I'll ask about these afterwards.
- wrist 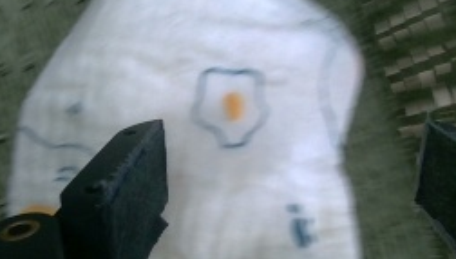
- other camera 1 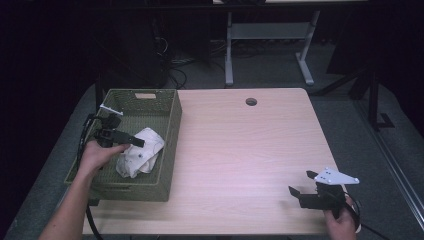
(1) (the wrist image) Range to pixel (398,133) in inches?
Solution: 8.4
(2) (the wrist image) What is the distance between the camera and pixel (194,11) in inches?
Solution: 6.6
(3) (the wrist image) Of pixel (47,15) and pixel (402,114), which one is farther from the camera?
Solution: pixel (402,114)
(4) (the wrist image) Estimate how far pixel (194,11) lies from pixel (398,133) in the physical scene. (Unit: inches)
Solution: 5.1
